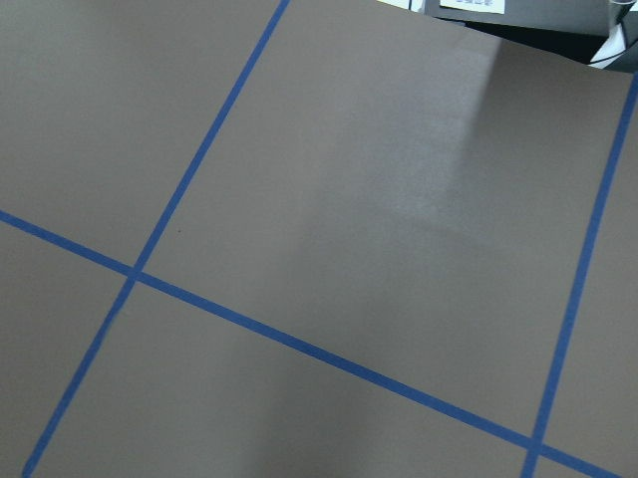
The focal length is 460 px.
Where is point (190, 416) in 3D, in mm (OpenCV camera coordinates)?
(-117, 162, 415)

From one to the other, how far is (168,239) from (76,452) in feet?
0.685

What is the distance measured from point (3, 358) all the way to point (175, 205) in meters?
0.216

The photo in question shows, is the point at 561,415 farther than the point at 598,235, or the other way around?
the point at 598,235

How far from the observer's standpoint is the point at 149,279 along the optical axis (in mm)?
455

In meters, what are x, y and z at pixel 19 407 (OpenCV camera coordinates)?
(-0.277, 0.157, 0.422)

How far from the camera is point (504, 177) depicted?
0.473 m

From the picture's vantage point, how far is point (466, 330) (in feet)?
1.410

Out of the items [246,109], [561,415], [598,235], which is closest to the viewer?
[561,415]

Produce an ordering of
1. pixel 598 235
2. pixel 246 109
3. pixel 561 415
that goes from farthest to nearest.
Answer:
pixel 246 109 > pixel 598 235 > pixel 561 415

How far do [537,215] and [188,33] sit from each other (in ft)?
1.434

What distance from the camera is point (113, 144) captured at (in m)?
0.499

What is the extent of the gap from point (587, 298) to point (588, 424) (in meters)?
0.113

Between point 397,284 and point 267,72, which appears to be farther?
point 267,72

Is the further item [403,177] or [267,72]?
[267,72]

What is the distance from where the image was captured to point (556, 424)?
0.403 meters

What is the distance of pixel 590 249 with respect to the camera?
1.470 ft

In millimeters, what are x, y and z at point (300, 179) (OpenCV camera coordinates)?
(-21, -60, 480)

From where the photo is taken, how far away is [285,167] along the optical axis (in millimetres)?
485

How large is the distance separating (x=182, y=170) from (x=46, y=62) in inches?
8.82

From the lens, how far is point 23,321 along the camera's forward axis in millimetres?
446

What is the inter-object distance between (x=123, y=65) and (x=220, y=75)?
4.55 inches

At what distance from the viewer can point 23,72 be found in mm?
532
